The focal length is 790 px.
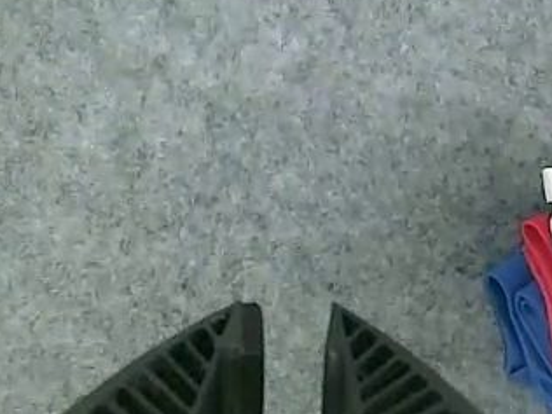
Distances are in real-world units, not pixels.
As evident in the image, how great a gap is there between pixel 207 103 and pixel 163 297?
0.07 metres

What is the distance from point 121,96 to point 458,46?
0.14 meters

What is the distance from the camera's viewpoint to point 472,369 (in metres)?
0.31

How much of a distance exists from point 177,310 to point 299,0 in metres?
0.13

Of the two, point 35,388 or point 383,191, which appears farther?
point 383,191

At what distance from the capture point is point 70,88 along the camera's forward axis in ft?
0.94

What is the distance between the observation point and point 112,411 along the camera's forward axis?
105 millimetres

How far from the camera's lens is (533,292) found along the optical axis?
30.2 cm

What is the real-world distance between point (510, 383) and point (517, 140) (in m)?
0.10

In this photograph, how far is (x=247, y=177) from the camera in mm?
298

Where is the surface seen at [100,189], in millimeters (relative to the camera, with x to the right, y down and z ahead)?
(-63, -6, 286)

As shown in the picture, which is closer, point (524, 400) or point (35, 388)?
point (35, 388)

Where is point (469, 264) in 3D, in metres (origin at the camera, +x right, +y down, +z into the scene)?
(0.078, 0.023, 0.314)

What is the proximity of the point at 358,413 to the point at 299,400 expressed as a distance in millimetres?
192

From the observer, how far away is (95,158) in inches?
11.29

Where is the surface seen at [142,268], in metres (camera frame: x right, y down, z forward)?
(-0.048, 0.022, 0.286)

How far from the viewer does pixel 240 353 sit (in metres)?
0.12

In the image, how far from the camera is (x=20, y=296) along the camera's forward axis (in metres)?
0.28

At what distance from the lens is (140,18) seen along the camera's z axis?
0.29 m

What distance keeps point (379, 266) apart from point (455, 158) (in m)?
0.06

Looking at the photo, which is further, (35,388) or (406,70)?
(406,70)
